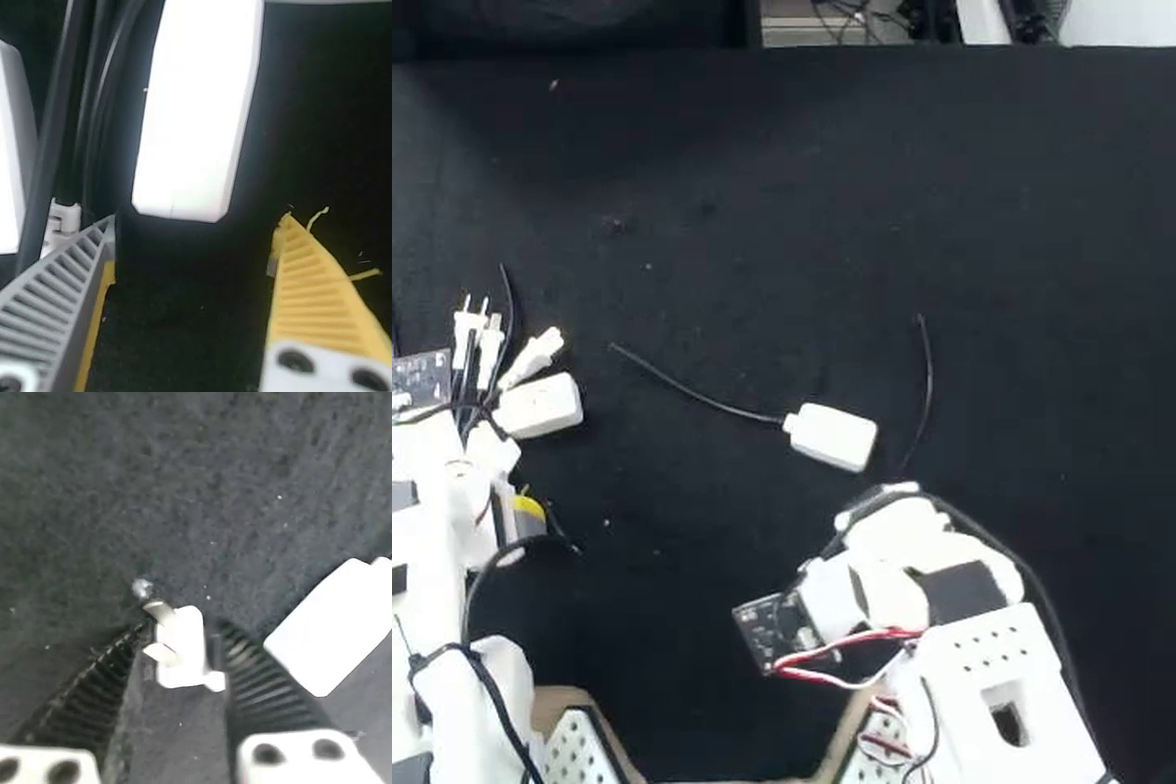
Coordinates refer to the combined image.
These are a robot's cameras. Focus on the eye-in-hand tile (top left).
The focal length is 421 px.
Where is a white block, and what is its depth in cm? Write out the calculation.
Position in the image: (194, 101)
Opposite edges: (149, 76), (252, 94)
Size in pixels = √((252 - 149)² + (94 - 76)²) = 105 px
Real size ≈ 2.0 cm
Distance from the camera = focal length · real size / size in pixels = 421 · 2.0 / 105 = 8.0 cm
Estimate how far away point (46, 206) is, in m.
0.10
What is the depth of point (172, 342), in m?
0.13
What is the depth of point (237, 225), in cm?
12.3
